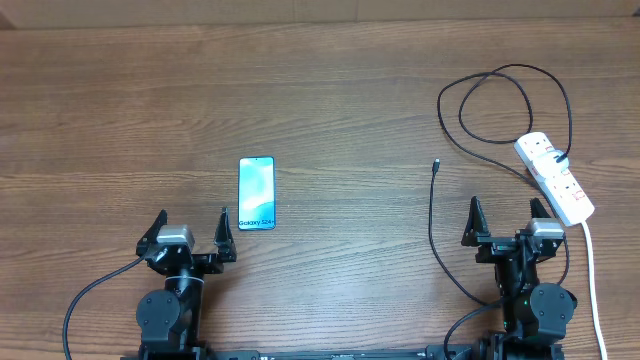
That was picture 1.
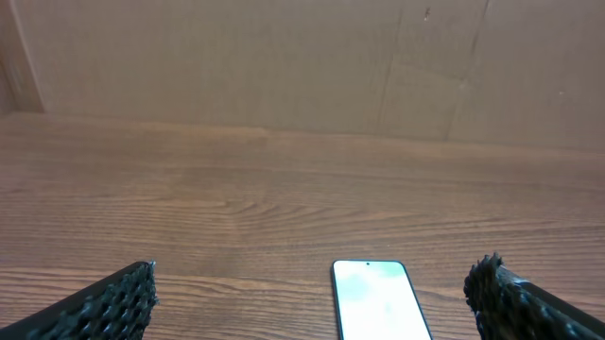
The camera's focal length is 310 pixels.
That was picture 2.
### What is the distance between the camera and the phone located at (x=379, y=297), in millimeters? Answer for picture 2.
Roughly 287 mm

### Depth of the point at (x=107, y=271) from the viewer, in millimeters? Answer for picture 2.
Roughly 296 mm

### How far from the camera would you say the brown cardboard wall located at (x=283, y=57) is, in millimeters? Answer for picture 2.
Roughly 561 mm

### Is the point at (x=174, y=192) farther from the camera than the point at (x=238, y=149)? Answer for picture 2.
No

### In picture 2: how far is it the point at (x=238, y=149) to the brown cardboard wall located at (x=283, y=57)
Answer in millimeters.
Roughly 190 mm

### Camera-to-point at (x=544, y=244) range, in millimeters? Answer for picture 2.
Roughly 374 mm

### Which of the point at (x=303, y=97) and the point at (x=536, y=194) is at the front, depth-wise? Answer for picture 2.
The point at (x=536, y=194)

